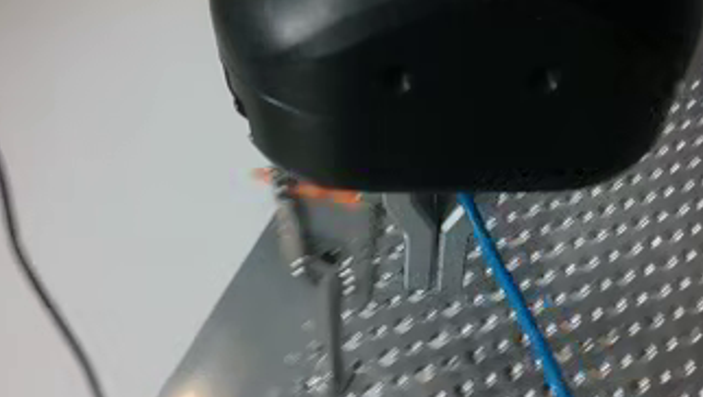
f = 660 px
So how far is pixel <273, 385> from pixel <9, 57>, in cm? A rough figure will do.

Best guess: 29 centimetres.

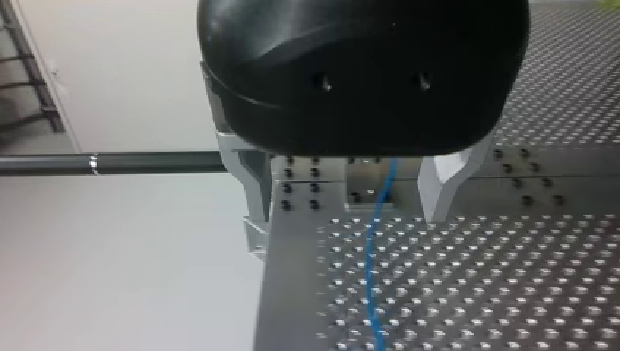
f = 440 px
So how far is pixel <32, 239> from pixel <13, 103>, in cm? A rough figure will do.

Best guess: 75 centimetres.

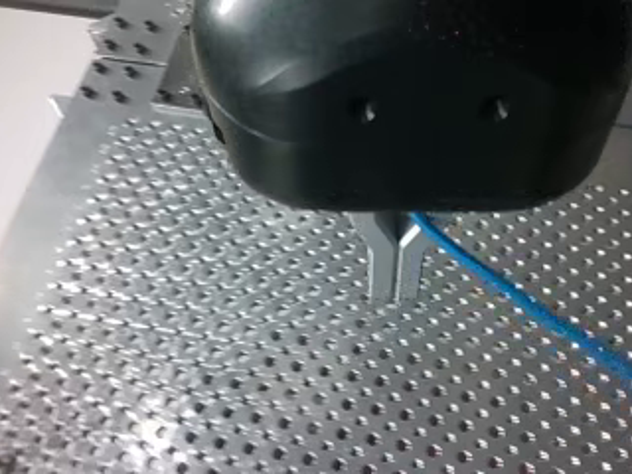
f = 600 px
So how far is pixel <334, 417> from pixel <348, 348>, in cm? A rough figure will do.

Best guess: 5 centimetres.

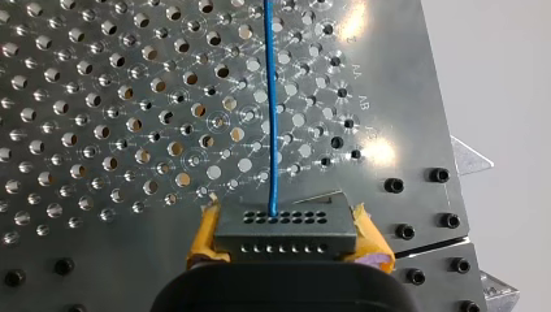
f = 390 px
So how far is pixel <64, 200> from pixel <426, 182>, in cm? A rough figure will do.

Best guess: 23 centimetres.

